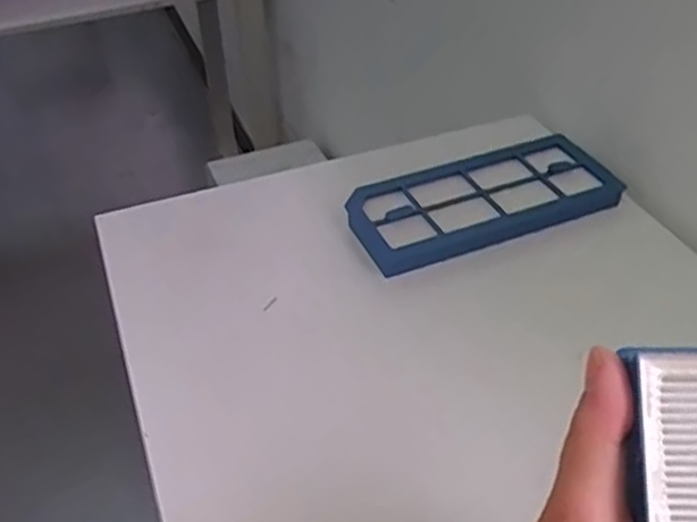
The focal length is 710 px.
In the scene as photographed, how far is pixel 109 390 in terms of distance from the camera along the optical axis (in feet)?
5.32

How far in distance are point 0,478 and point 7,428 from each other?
0.471 feet

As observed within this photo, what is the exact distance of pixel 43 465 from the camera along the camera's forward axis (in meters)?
1.65

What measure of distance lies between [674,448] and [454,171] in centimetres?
37.1

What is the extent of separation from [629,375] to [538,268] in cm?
34.1

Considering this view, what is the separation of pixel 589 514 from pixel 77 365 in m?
1.51

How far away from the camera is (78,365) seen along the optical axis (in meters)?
1.56

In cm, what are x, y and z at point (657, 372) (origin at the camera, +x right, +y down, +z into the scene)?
(9.3, 3.4, 21.3)

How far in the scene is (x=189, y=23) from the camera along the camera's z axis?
1.63 meters

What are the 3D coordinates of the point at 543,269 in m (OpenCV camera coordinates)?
(0.150, 0.007, 0.546)

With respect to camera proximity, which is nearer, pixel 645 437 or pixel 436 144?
pixel 645 437

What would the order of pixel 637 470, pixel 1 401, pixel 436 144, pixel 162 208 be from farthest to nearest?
pixel 1 401
pixel 436 144
pixel 162 208
pixel 637 470

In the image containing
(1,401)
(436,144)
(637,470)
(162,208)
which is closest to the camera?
(637,470)

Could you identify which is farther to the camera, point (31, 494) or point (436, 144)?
point (31, 494)

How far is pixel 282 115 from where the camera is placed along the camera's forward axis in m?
1.54

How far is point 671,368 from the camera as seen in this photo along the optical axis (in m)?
0.21

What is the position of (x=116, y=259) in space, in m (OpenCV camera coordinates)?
(-0.190, -0.001, 0.580)

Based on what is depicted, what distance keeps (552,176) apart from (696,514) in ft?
1.24

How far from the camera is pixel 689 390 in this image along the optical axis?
213 millimetres

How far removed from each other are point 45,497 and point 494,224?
153.6 centimetres

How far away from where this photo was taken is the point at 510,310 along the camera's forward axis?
554 millimetres

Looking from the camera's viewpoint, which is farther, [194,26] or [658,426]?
[194,26]

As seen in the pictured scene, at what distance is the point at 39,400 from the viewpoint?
156.6 cm
